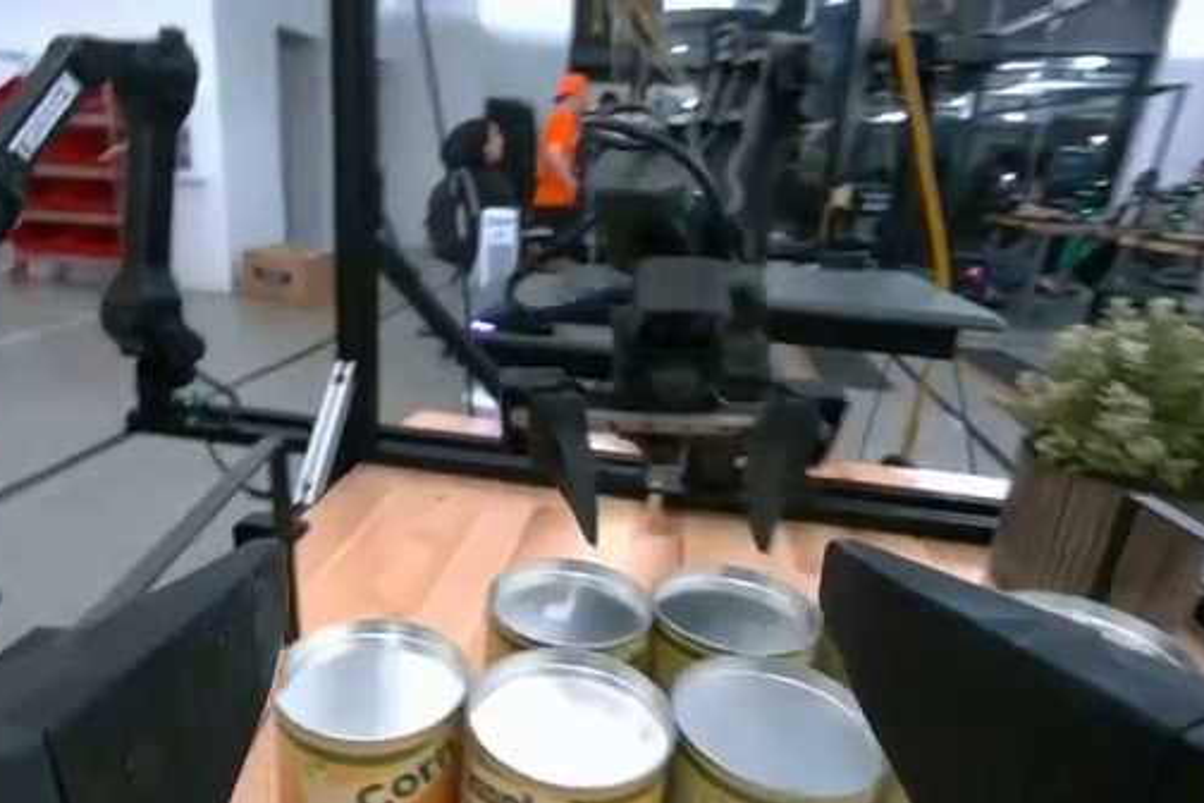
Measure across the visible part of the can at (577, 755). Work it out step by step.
Real size ≈ 6.6 cm
Opposite edges: (464, 755), (672, 755)
Apparent size = 672 − 464 = 208 px
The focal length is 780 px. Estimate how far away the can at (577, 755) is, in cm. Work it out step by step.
Depth = focal length × real size ÷ apparent size = 780 × 6.6 ÷ 208 = 24.8 cm
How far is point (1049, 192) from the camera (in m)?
4.308
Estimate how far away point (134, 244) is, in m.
0.814
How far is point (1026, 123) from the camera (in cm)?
428.6
